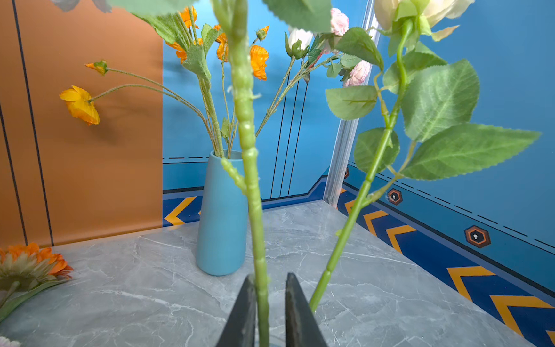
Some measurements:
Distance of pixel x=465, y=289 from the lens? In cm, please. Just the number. 54.6
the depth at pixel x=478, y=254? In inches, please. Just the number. 20.5
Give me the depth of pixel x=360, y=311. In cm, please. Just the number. 40.8
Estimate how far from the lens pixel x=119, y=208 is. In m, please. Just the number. 0.480
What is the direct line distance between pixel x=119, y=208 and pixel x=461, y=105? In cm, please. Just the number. 59.5
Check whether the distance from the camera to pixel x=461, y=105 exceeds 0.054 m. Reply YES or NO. YES
